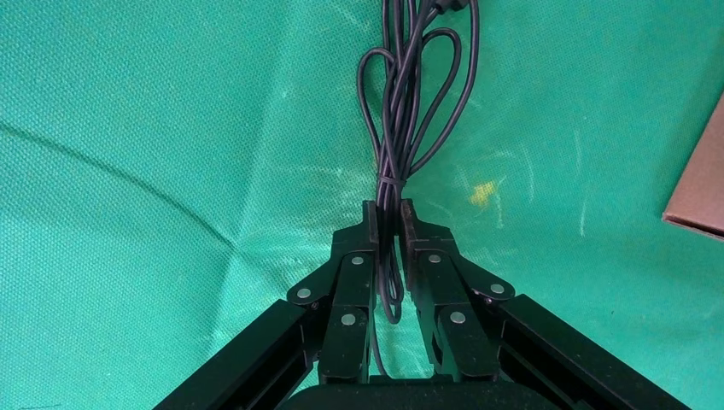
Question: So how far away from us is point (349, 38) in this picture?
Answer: 154 mm.

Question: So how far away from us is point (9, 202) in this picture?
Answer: 139 mm.

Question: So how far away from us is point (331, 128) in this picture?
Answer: 163 mm.

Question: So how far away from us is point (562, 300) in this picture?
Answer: 231 mm.

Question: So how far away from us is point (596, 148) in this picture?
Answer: 204 mm.

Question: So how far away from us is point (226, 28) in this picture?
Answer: 142 mm.

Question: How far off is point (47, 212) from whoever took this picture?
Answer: 143 mm.

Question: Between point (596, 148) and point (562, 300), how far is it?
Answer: 94 mm.

